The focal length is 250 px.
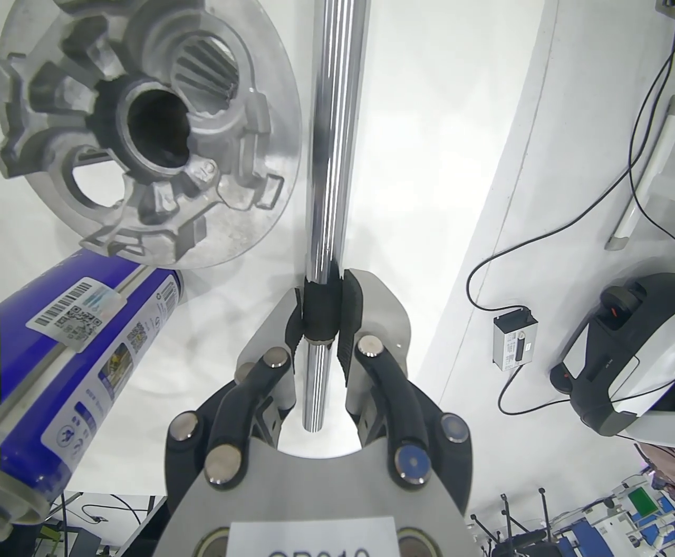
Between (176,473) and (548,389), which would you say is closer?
(176,473)

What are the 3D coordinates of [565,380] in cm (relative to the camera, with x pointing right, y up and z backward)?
(96.7, -43.4, -101.1)

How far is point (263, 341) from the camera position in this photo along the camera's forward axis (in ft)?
0.305

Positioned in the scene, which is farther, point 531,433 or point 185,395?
point 531,433

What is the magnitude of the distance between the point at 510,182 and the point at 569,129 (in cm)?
18.4

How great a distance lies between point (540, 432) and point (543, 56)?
5.581ft

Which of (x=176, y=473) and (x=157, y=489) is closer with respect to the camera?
(x=176, y=473)

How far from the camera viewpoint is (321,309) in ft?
0.364

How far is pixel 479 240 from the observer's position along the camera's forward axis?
72.2 centimetres

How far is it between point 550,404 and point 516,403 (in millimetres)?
211

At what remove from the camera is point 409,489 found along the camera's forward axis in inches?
2.15

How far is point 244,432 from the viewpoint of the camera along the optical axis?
63 mm

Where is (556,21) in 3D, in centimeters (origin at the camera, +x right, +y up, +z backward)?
(47.7, 54.3, -46.3)

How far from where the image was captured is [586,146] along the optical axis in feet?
1.985

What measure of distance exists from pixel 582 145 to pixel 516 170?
0.629 ft

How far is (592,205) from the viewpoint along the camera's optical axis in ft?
2.270

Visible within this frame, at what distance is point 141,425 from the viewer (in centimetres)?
18.6
